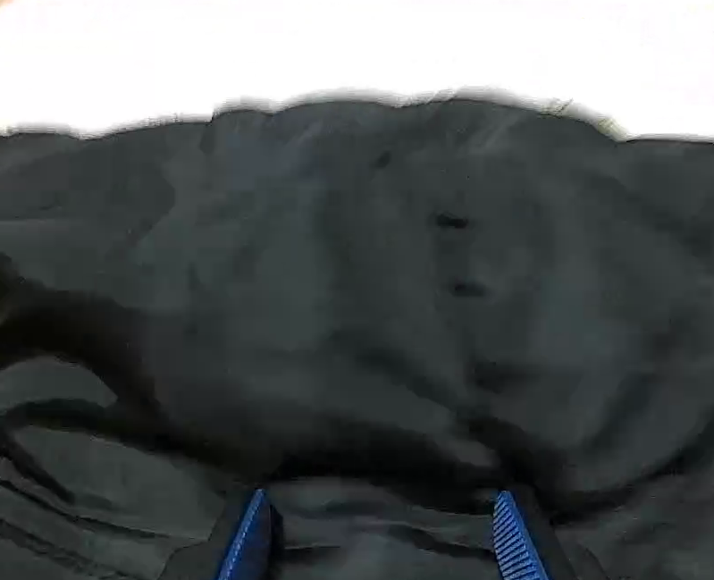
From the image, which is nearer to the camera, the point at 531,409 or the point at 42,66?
the point at 531,409

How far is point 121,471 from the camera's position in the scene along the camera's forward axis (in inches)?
4.95

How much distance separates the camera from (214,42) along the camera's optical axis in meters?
0.366

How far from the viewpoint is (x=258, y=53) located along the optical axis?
1.134ft

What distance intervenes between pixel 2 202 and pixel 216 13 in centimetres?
30.6

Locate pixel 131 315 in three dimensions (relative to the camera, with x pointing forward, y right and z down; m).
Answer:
(0.126, -0.055, 0.005)

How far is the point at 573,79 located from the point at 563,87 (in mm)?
11

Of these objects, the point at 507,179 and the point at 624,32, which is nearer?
the point at 507,179

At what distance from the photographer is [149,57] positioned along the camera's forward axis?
374 millimetres

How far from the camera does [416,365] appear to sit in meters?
0.119

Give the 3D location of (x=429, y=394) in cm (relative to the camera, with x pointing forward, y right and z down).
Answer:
(11.7, 1.6, 2.3)

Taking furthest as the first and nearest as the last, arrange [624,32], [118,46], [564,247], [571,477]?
[118,46]
[624,32]
[564,247]
[571,477]

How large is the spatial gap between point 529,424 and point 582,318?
29 mm

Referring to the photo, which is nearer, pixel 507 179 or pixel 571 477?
pixel 571 477

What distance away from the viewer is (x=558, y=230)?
132mm

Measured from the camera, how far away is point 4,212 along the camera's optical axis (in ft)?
0.492

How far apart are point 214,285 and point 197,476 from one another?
0.155 ft

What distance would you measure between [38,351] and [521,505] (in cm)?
12.8

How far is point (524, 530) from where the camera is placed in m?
0.091

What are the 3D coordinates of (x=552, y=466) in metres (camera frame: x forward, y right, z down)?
(0.110, 0.043, 0.038)

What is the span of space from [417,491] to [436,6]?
1.125 ft

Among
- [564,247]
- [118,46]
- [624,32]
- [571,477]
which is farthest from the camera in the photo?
[118,46]

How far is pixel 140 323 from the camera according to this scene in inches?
4.96
